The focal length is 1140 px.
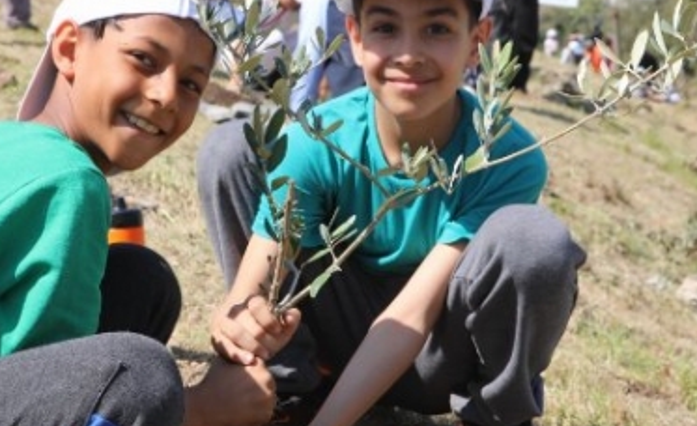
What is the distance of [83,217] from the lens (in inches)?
62.7

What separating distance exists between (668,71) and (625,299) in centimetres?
377

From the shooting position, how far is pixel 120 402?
1555 millimetres

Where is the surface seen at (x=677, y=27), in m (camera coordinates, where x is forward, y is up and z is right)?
(1.71, 0.28, 0.49)

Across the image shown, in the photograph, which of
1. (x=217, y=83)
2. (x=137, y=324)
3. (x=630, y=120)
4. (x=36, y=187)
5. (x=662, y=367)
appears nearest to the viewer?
(x=36, y=187)

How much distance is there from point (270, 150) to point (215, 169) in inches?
34.0

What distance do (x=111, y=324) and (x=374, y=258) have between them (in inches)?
25.4

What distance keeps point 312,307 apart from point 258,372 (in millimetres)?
724

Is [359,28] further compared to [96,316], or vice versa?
[359,28]

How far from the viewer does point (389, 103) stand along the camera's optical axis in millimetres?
2402

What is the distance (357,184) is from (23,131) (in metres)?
0.92

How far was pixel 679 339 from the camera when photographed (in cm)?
491

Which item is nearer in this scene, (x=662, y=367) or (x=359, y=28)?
(x=359, y=28)

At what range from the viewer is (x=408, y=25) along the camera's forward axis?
7.86 feet

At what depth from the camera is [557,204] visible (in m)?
7.09

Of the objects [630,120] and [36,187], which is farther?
[630,120]

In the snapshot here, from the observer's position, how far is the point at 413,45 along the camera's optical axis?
2.38 metres

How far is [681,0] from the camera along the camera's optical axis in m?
1.64

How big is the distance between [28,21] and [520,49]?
4755 millimetres

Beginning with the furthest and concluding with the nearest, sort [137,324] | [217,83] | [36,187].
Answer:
1. [217,83]
2. [137,324]
3. [36,187]

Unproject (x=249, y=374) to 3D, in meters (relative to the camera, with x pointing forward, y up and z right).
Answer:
(1.90, -0.27, -0.16)

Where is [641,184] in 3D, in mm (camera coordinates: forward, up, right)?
(10464, 266, 2641)

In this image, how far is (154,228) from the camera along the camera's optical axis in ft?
13.4
